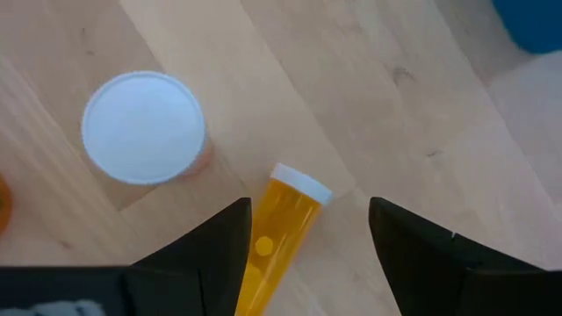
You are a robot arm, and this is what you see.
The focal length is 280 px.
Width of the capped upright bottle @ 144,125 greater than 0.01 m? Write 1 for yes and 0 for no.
1
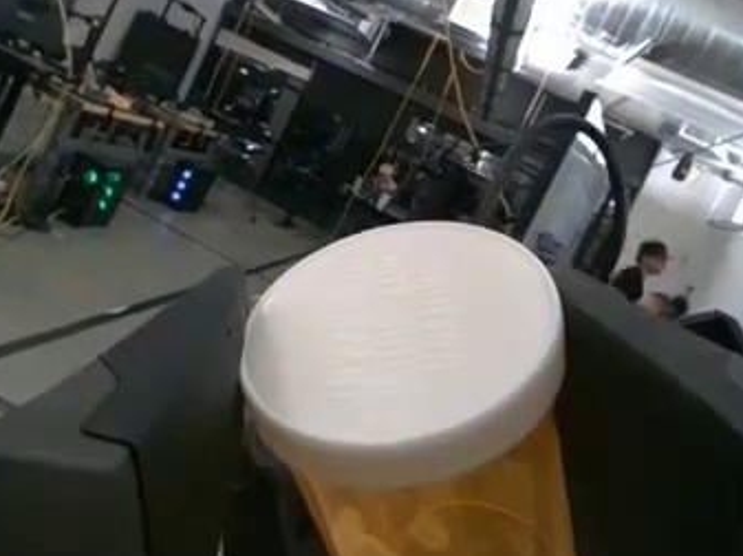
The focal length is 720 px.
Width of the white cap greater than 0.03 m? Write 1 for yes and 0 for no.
1
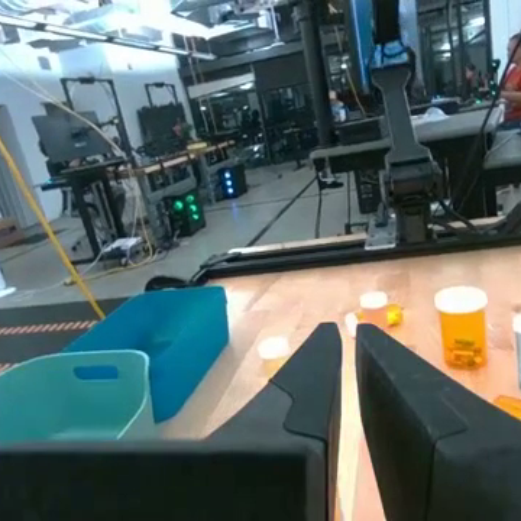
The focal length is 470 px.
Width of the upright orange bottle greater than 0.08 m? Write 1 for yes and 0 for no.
0
